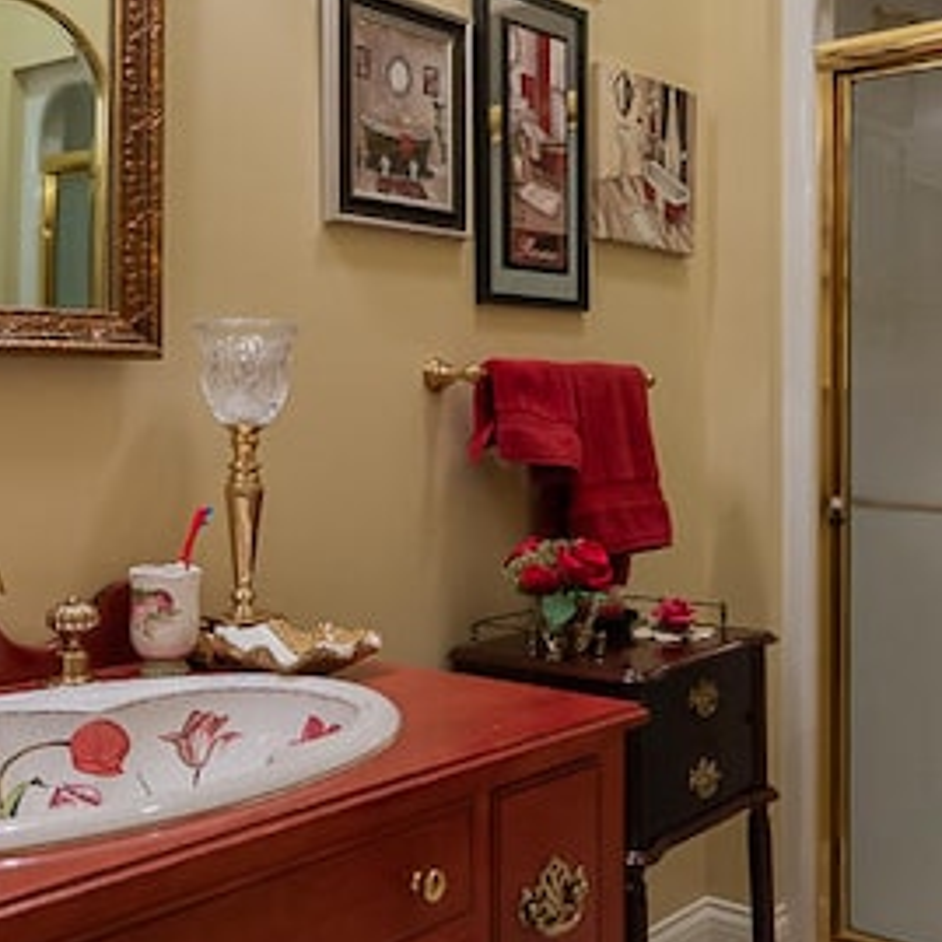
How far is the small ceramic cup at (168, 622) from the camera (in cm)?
148.4
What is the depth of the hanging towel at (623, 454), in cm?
214.5
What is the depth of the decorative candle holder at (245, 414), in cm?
158.5
